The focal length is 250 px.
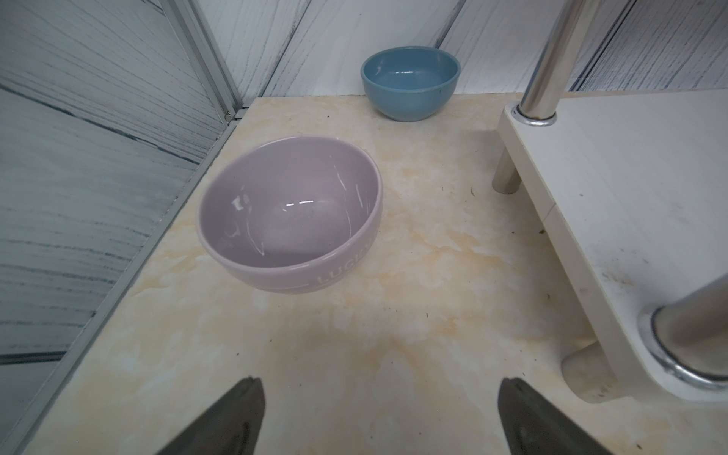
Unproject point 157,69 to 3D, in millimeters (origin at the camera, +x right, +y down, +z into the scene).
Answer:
(-247, -185, 292)

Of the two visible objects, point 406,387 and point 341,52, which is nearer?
point 406,387

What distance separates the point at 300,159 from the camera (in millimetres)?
195

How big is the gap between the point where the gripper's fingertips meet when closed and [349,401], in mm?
65

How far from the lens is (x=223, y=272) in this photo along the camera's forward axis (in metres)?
0.200

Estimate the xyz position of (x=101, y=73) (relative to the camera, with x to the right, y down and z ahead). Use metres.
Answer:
(-0.258, -0.149, 0.242)

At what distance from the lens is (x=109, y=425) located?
0.479ft

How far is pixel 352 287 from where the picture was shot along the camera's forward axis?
18.7cm

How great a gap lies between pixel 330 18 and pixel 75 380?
15.87 inches

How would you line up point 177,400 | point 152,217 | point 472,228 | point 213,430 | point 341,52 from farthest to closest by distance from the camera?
point 341,52
point 152,217
point 472,228
point 177,400
point 213,430

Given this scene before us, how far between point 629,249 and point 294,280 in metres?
0.166

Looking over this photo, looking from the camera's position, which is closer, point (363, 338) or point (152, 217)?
point (363, 338)

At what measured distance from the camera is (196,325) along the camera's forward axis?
17.7cm

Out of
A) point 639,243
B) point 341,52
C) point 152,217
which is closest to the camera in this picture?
point 639,243

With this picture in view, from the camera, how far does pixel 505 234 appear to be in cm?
20.7

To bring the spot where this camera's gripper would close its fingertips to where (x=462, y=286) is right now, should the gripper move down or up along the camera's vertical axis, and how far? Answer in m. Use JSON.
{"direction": "up", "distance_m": 0.020}

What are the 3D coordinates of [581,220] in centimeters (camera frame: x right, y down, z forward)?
(11.1, -1.0, 13.5)

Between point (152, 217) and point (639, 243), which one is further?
point (152, 217)

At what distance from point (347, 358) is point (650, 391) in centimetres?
13.8

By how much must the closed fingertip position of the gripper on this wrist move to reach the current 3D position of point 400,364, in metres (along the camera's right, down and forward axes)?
(0.017, 0.020, 0.062)

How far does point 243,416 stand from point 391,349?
0.318ft

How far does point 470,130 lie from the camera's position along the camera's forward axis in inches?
11.49

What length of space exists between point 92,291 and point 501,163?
39.4cm

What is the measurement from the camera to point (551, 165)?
0.160m

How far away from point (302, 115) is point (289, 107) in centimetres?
3.0

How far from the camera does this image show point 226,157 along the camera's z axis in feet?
0.976

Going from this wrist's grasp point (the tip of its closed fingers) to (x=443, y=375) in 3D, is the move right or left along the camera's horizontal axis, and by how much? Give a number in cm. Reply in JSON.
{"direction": "right", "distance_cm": 4.2}
